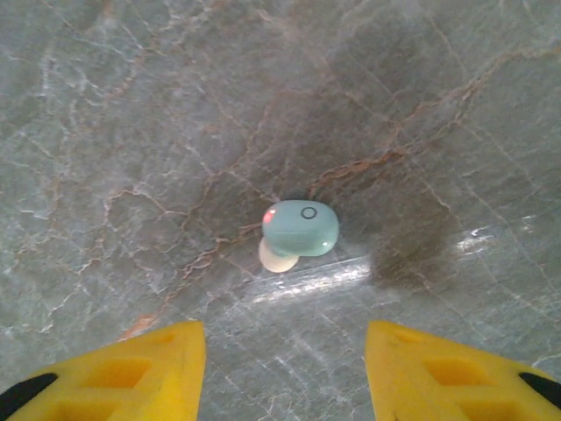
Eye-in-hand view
> Advance the TCP 30 millimetres along its approach direction: would it remain short of the teal earbud? (Y/N)
N
> How much up or down, in gripper terms, separates the jaws' aim from the teal earbud?
Up 27 millimetres
> How far across, left or right, is the teal earbud from the jaws?
Right 4 millimetres
